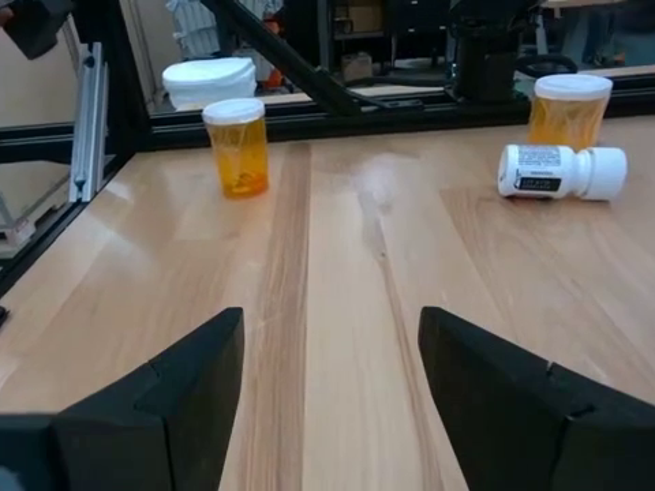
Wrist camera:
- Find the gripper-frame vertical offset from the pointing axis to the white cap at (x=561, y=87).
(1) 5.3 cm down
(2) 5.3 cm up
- (2) 5.3 cm up
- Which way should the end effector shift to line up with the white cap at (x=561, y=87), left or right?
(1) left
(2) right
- (2) right
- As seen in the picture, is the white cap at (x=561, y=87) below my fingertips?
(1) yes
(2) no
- (2) no
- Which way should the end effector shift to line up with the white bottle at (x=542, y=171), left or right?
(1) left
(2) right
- (2) right
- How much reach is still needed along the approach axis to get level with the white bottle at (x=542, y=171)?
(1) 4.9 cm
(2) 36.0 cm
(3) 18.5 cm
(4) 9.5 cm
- (3) 18.5 cm
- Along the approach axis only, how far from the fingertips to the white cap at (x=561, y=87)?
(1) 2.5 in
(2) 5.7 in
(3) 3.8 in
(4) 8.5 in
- (4) 8.5 in
